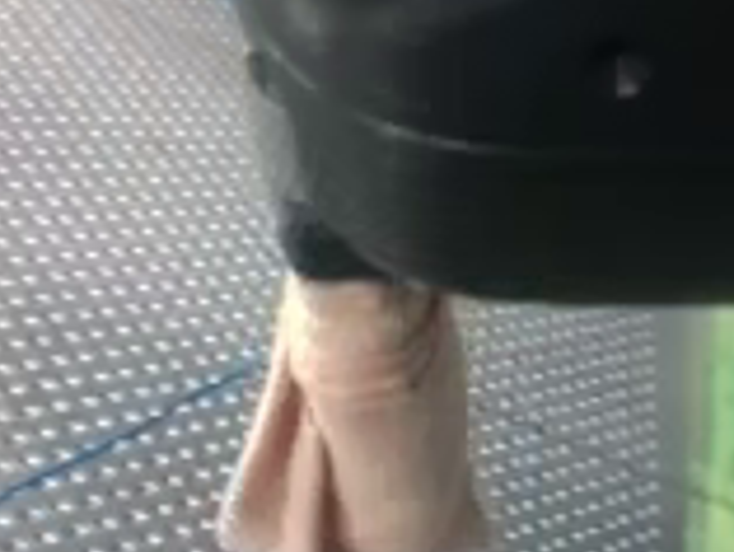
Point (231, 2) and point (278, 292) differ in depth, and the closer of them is point (278, 292).
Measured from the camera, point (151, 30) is 100.3 centimeters away.
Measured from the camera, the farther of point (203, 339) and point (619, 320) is point (619, 320).
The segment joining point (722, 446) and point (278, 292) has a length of 29.8 centimeters.
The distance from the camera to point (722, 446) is 88.7 centimeters.
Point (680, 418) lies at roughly 89.3 centimeters from the camera.
